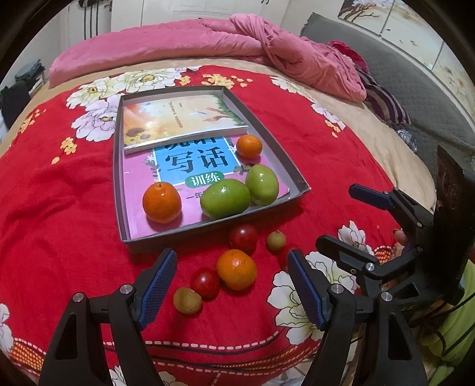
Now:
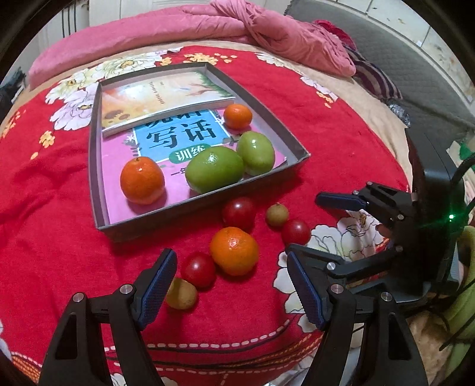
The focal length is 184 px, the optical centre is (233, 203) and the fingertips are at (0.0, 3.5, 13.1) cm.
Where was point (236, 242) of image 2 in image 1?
[239, 263]
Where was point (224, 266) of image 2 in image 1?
[227, 281]
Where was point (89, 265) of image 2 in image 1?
[109, 272]
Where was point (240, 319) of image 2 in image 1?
[236, 327]
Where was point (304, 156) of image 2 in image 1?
[305, 190]
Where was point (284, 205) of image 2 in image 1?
[283, 233]
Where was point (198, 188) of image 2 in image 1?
[210, 214]
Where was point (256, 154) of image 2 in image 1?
[262, 187]
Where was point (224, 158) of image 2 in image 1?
[234, 190]
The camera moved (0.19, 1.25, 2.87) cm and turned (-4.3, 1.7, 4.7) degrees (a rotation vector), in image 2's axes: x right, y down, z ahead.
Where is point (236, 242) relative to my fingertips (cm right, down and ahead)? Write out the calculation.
In image 1: (239, 263)
Lens distortion: small
With the camera's turn undone = (239, 263) rotated by (4.3, -1.7, -4.7) degrees = (238, 248)
Disparity in y = 248 − 242 = 6 px, too small to triangulate
Depth ≈ 14.0 cm
Right of the camera = (x − centre x) × depth / focal length = (236 − 233) × 14.0 / 184 = 0.2 cm
Down from the camera = (y − centre y) × depth / focal length = (242 − 203) × 14.0 / 184 = 3.0 cm
Offset = (right, down, depth) − fingertips = (0.2, 3.0, 14.0) − (0.0, 3.5, 13.1) = (0.2, -0.5, 0.9) cm
If I closed now, would that point be between the fingertips? maybe
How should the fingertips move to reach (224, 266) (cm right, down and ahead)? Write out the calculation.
In image 1: (227, 281)
Lens distortion: small
With the camera's turn undone = (227, 281) rotated by (4.3, -1.7, -4.7) degrees = (227, 266)
Disparity in x = 227 − 224 = 3 px, too small to triangulate
Depth ≈ 13.8 cm
Right of the camera ≈ -0.7 cm
Down from the camera ≈ 5.0 cm
Offset = (right, down, depth) − fingertips = (-0.7, 5.0, 13.8) − (0.0, 3.5, 13.1) = (-0.7, 1.5, 0.7) cm
If I closed now, would that point be between the fingertips? maybe
